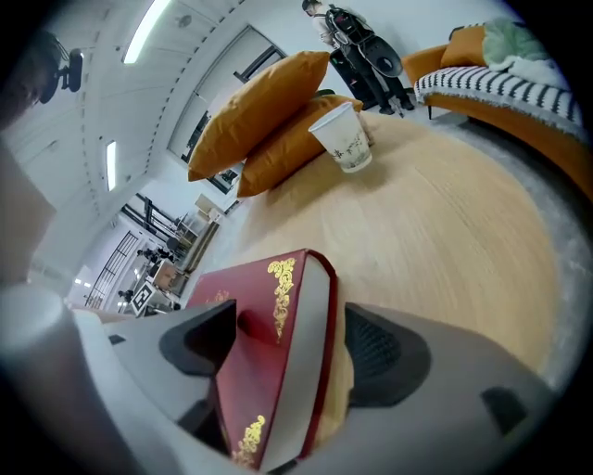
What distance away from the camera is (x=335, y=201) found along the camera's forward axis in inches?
7.25

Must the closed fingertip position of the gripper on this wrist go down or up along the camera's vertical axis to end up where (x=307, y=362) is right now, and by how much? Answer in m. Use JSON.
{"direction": "down", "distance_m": 0.019}

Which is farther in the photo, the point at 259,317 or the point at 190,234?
the point at 190,234

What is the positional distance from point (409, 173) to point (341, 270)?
0.441ft

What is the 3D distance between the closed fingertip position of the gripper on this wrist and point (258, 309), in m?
0.024

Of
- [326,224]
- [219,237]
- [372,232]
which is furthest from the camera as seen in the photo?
[219,237]

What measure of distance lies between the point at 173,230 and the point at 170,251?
739mm

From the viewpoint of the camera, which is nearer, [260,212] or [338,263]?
[338,263]

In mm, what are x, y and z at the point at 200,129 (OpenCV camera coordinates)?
(-2136, -2615, 2490)

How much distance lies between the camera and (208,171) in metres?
0.295

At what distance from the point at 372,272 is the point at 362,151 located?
0.163 m

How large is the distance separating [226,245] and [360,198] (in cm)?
229.6

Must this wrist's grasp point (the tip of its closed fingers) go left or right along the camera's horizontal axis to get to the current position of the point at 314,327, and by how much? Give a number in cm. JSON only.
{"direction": "right", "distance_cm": 2.2}

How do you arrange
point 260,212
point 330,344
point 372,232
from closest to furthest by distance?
point 330,344 < point 372,232 < point 260,212

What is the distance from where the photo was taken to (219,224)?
3897mm

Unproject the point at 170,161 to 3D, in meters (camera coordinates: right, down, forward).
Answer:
(-3.225, -2.091, 2.817)

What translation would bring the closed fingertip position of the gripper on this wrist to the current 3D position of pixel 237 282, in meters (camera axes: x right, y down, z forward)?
(-0.039, -0.015, 0.009)

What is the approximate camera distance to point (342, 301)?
0.346 feet

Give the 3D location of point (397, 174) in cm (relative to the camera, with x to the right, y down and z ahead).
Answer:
(12.5, -7.5, 13.1)

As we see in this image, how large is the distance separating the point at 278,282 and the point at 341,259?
71 mm

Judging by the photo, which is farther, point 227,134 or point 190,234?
point 190,234

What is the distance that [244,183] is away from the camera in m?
0.365

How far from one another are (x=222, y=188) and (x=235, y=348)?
175.60 inches

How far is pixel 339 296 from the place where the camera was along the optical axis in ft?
0.362

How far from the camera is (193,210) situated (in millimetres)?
4063

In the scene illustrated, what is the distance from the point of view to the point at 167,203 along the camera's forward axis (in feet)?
12.584

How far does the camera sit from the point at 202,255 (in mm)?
3223
